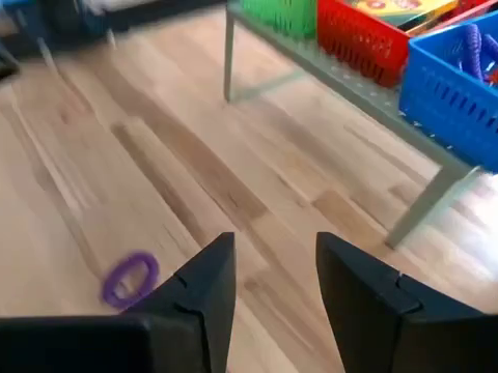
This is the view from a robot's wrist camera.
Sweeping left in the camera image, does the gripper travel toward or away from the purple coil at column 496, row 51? away from
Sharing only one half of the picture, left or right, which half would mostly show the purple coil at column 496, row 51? right
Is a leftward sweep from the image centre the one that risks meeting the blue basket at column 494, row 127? no
